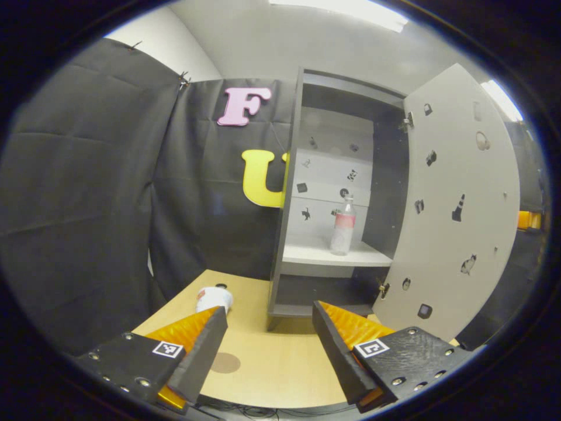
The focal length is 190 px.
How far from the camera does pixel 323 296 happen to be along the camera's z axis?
0.634ft

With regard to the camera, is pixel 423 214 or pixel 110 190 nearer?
pixel 423 214

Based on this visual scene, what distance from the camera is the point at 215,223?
0.29m

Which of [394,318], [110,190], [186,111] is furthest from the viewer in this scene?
[186,111]

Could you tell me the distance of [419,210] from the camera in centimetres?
13.0

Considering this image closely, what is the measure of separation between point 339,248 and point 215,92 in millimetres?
353

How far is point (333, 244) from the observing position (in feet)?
0.58

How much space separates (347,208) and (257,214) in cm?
15.4

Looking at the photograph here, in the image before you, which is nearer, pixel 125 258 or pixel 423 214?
pixel 423 214

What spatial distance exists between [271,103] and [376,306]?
363 millimetres

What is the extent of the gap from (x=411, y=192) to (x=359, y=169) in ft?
0.33

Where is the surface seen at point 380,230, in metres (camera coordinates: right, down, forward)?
(0.121, 0.027, 0.203)

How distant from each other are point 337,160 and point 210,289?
23.6 cm

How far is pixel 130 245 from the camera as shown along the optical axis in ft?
0.75

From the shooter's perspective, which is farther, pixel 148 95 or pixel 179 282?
pixel 179 282

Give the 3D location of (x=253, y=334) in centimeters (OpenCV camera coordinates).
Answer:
(-2.6, 15.1, 15.7)

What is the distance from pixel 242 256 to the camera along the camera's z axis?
296 mm

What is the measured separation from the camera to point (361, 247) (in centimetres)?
21.0

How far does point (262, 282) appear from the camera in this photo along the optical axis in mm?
290

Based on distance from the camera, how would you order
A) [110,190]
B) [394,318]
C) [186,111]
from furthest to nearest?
[186,111]
[110,190]
[394,318]

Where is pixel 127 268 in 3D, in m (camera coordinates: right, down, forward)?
(-0.255, 0.110, 0.220)

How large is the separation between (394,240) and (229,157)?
263 mm

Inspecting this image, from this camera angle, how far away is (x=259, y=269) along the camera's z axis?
297mm
